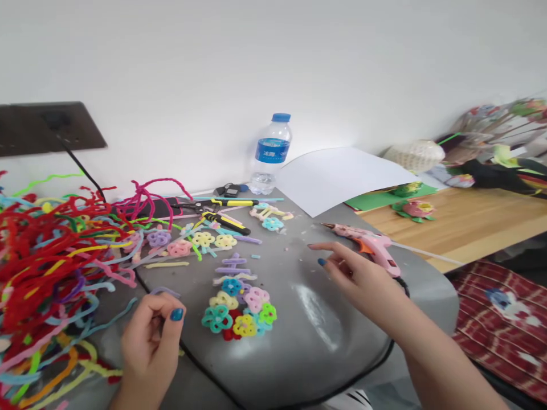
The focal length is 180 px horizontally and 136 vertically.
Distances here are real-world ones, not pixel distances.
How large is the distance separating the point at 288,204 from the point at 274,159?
144 mm

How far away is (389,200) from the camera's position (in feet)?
1.873

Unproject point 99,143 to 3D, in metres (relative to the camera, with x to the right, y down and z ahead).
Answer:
(-0.280, -0.136, 0.224)

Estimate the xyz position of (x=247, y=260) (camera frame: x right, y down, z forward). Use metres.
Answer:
(-0.046, 0.127, 0.305)

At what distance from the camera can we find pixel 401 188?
56.2 centimetres

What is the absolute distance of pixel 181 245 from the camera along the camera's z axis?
27.4 cm

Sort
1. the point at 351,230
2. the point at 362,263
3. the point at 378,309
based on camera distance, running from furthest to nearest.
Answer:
the point at 351,230 > the point at 362,263 > the point at 378,309

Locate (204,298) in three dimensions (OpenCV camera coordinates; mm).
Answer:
(-100, 185, 245)

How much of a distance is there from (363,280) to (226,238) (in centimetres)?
20.4

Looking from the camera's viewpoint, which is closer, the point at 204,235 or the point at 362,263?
the point at 362,263

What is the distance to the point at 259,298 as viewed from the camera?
25.2 centimetres

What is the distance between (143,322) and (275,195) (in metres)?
0.399

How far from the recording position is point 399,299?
0.755ft

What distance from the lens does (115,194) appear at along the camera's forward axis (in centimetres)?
32.1

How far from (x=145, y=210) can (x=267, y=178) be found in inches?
15.01

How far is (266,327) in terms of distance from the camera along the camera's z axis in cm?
23.8

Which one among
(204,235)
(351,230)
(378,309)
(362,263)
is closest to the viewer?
(378,309)

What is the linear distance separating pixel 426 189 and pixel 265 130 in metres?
0.506

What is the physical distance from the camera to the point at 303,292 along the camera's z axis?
0.298m

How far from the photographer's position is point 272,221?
0.372 m

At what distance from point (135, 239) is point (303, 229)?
0.327 meters
